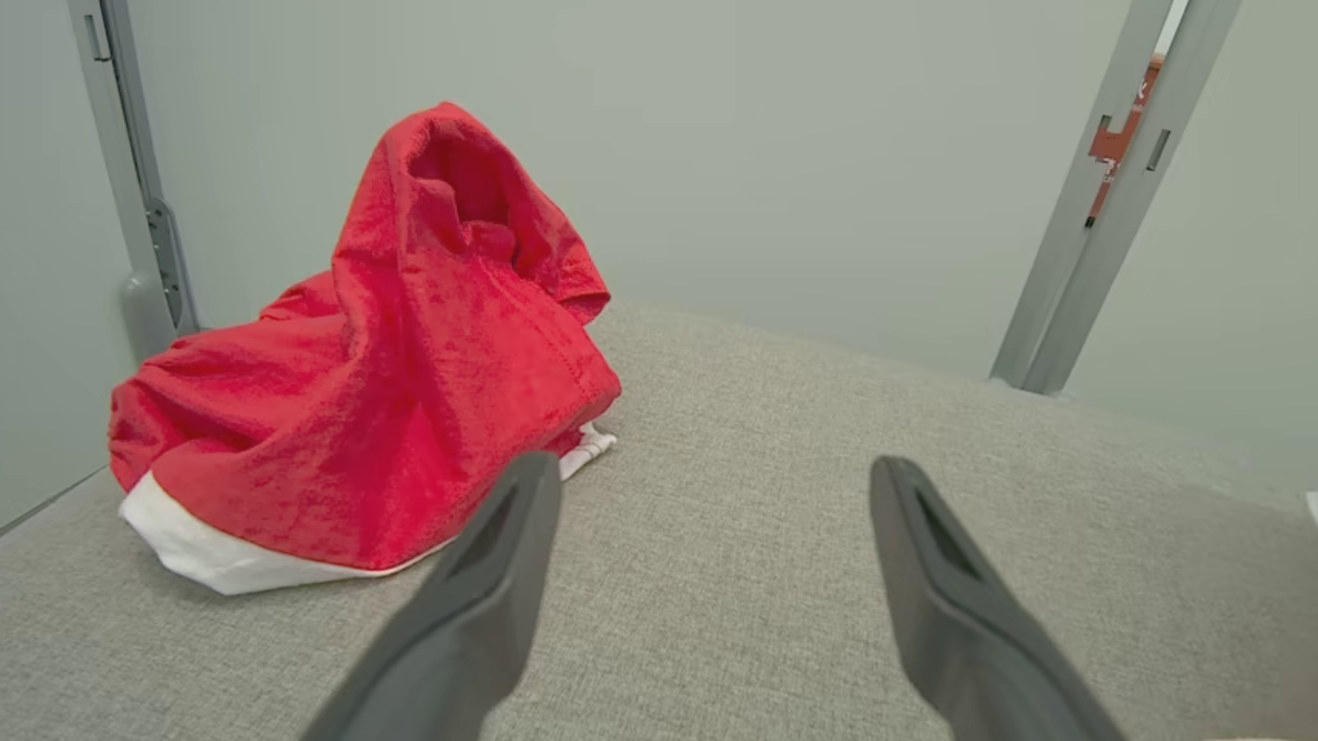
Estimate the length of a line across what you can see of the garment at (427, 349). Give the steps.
True span ≈ 20.3 cm
Edges: (173, 568), (571, 225)
Span in the image = sqrt((571 - 173)^2 + (568 - 225)^2) = 525 px
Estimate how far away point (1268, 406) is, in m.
0.715
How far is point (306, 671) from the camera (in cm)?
22.5
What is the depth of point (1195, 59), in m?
0.599
